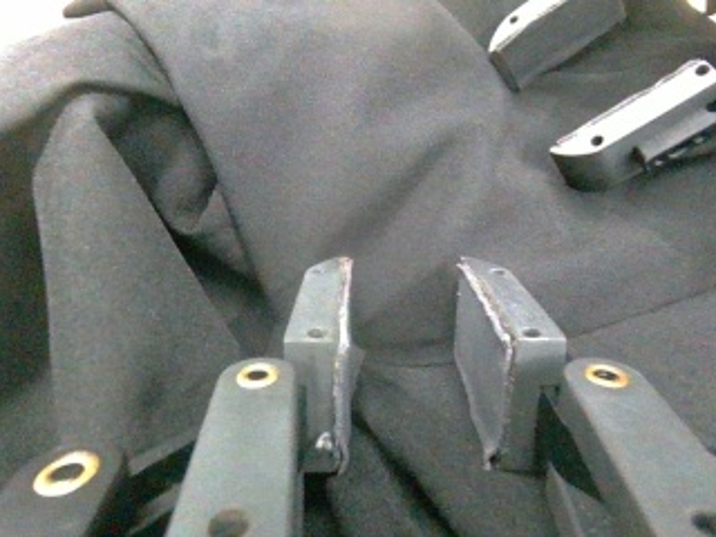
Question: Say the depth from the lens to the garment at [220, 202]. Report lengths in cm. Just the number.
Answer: 14.9

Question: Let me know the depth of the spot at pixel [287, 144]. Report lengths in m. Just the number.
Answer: 0.150

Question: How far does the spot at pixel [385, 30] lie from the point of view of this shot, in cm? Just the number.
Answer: 16.8

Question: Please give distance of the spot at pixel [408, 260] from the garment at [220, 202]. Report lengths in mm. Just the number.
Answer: 60

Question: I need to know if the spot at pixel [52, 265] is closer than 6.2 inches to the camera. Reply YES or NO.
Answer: YES

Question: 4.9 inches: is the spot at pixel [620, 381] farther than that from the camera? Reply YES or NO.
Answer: NO

